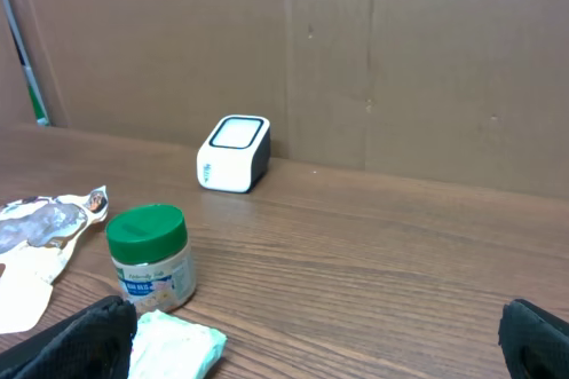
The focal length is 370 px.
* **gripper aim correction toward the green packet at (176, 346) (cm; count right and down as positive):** [-11.0, 15.4]
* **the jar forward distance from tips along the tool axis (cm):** 19.7
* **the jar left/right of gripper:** left
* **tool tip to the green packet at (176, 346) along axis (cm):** 12.5
